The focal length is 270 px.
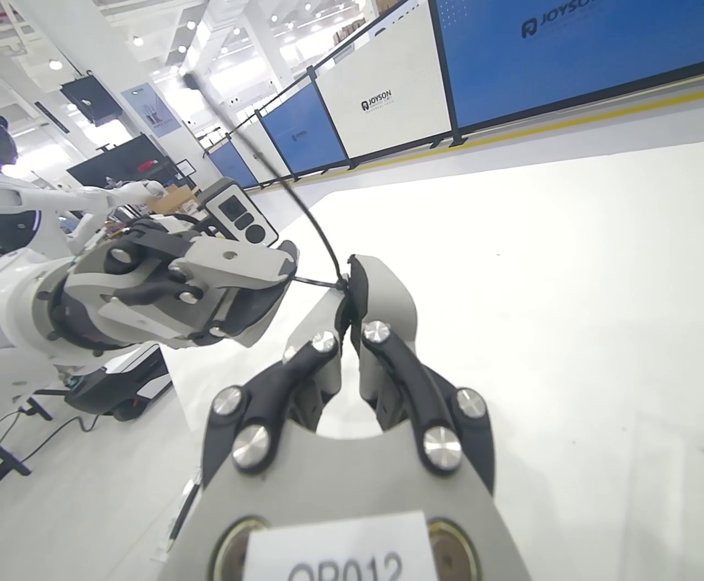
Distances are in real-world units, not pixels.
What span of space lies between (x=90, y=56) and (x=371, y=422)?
5.78 meters

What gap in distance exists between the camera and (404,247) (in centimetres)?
38.5

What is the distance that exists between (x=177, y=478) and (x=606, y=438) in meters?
1.49

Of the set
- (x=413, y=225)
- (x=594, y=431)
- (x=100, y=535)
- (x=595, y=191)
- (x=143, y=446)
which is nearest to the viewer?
(x=594, y=431)

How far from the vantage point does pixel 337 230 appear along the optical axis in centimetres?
52.9

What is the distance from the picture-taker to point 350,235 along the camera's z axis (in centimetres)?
48.7

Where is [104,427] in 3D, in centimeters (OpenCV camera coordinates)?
(-155.1, 93.1, 148.5)

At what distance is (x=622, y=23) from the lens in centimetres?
132.1

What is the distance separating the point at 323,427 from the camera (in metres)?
0.23

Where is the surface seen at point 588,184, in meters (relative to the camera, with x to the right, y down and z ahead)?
(0.291, -0.116, 0.313)

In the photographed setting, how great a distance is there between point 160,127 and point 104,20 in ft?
4.31

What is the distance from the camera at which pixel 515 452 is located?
161 millimetres

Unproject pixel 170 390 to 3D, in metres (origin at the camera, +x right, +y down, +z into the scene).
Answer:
(-1.104, 0.677, 1.437)

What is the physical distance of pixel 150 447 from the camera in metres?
1.22

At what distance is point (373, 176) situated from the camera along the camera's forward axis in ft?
8.23

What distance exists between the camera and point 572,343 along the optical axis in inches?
7.65

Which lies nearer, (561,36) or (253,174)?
(561,36)

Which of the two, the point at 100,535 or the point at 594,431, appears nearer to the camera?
the point at 594,431

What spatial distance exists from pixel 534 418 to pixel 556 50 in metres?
2.32

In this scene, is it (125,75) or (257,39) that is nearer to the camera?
(125,75)

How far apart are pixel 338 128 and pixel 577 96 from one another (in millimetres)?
2130

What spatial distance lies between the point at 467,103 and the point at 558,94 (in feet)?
1.95

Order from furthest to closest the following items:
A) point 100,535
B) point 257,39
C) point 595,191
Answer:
point 257,39 > point 100,535 > point 595,191
